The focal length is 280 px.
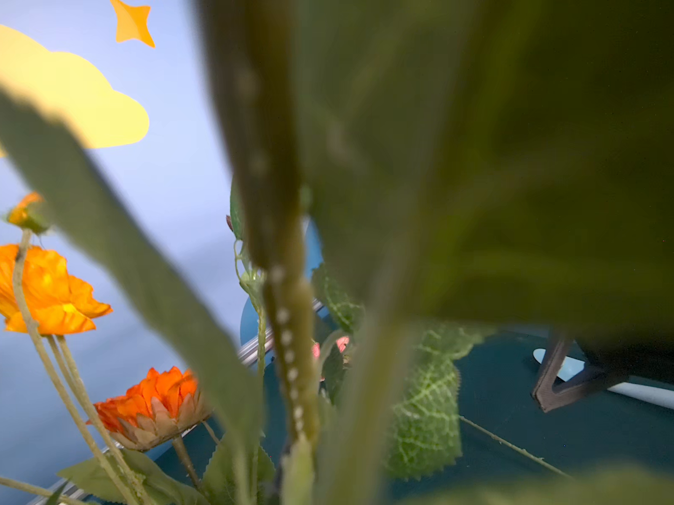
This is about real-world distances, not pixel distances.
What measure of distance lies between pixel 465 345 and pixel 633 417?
56.2 centimetres

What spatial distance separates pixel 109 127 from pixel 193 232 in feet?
0.59

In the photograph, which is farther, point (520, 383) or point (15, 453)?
point (520, 383)

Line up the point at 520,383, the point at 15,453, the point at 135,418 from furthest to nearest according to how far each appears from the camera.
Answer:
the point at 520,383
the point at 15,453
the point at 135,418

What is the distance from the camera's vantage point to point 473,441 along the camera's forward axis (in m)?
0.42

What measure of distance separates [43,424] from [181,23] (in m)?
0.60

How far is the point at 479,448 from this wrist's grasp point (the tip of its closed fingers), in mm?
440

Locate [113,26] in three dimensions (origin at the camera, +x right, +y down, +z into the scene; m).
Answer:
(-0.309, -0.291, 0.379)

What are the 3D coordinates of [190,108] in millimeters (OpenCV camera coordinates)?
(-250, -227, 471)

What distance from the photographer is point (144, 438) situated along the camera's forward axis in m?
0.16

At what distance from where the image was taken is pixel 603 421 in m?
0.44

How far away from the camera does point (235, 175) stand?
2.74 inches

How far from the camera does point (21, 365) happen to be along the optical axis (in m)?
0.31

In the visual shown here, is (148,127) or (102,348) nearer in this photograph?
(102,348)

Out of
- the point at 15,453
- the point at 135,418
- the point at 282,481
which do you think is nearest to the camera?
the point at 282,481

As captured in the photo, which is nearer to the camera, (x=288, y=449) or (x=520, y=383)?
(x=288, y=449)

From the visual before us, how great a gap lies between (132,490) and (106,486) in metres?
0.02

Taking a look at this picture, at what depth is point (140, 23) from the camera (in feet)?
1.33

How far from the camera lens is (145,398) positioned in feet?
0.52

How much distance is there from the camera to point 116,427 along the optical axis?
15.4 cm

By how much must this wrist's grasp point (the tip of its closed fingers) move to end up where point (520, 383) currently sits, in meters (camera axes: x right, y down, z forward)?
(0.324, 0.156, 0.421)

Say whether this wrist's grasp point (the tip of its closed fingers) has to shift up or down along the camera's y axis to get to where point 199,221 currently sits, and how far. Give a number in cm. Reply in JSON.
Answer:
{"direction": "up", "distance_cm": 10.9}

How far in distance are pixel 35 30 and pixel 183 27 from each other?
202mm

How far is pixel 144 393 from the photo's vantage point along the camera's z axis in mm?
160

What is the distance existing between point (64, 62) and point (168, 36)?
6.23 inches

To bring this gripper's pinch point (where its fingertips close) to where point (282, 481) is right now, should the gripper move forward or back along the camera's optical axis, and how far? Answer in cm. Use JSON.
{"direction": "back", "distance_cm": 2.5}

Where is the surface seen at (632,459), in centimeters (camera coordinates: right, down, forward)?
(37.7, 24.9, 38.8)
